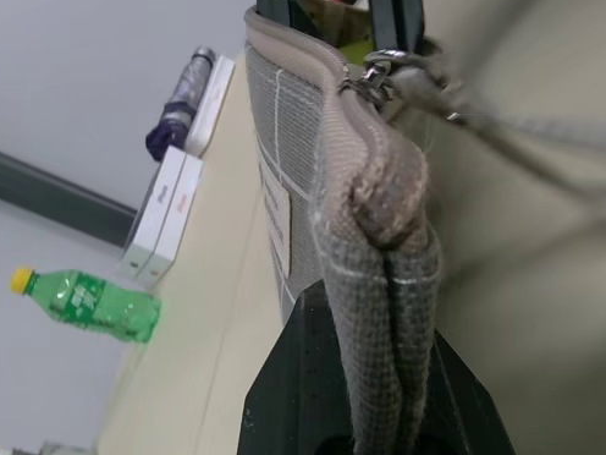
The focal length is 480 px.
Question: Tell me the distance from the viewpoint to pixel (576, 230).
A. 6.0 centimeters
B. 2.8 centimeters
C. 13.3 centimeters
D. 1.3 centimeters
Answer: C.

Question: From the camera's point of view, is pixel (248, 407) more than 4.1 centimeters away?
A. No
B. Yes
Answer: B.

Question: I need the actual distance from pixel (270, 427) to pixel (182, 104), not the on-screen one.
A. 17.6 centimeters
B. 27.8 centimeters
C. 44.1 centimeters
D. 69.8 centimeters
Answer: D.

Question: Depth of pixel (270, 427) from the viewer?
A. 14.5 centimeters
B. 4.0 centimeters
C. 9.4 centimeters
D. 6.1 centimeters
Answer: D.

